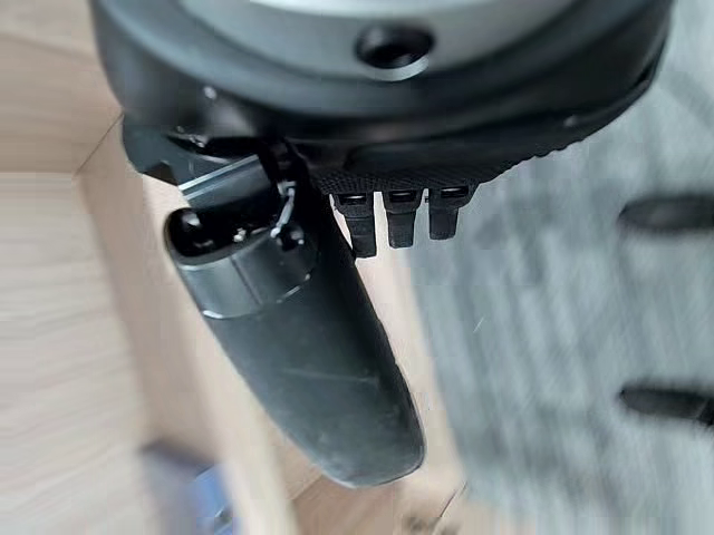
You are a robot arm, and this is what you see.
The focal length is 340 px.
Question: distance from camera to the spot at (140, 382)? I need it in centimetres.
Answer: Approximately 51.3 cm.

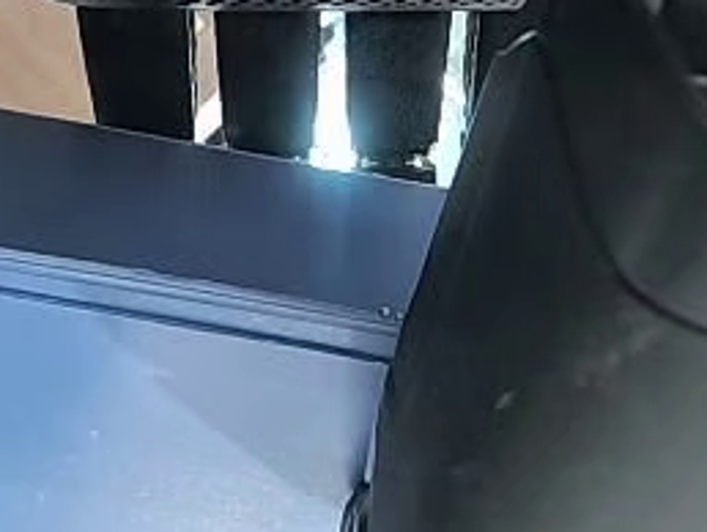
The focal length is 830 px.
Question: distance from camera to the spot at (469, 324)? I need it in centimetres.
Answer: Approximately 7.7 cm.

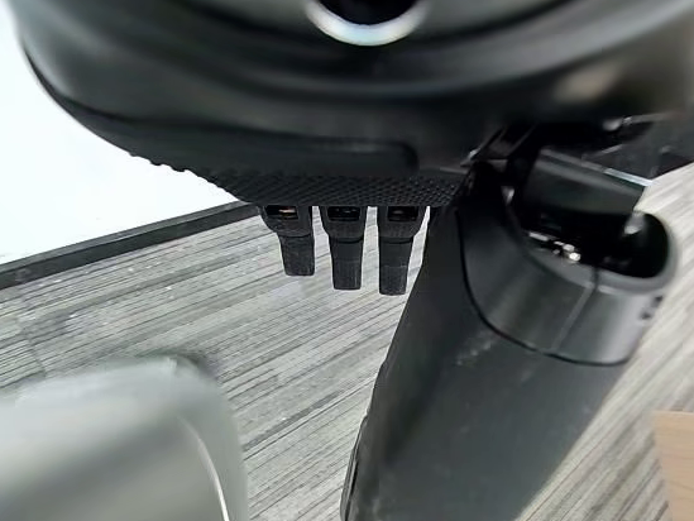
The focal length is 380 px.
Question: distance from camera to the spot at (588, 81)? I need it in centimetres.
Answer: Approximately 4.5 cm.

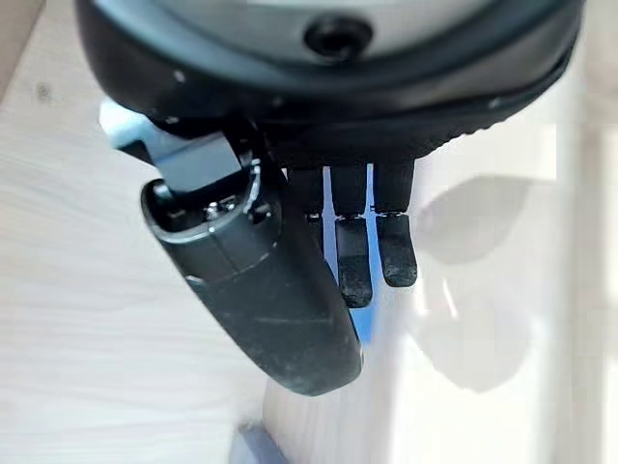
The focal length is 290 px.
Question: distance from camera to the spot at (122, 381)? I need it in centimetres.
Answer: Approximately 29.6 cm.

